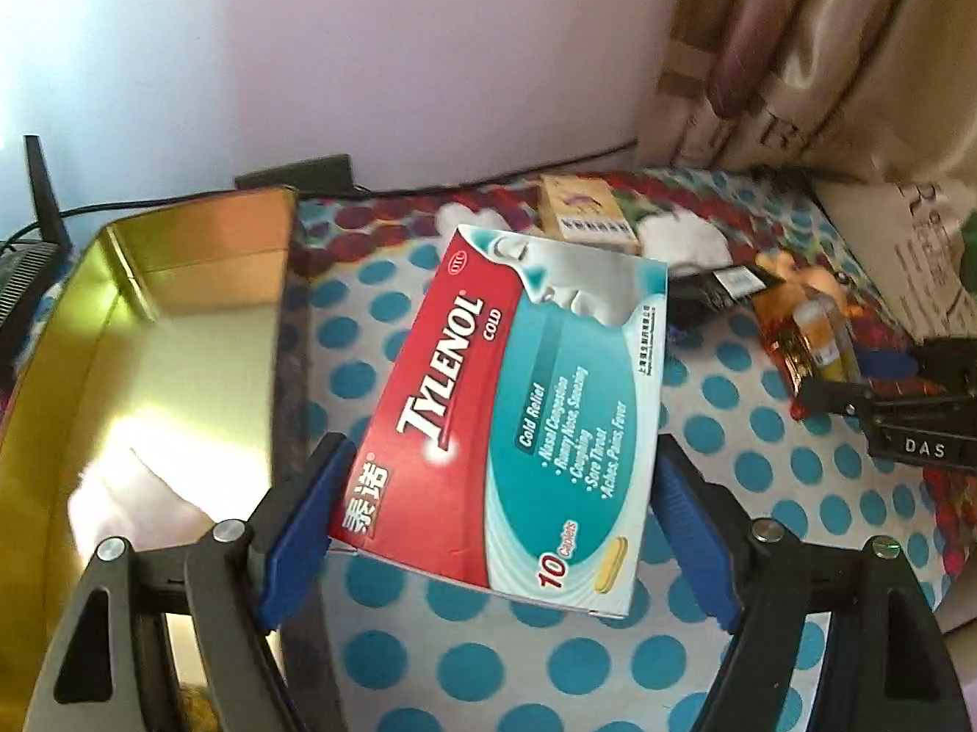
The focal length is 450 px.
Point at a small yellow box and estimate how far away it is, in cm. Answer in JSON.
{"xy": [580, 212], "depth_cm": 29.1}
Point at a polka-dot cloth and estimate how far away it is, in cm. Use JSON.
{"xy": [446, 669], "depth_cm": 12.6}
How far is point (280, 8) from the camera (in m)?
0.237
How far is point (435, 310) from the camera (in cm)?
12.2
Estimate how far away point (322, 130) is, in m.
0.315
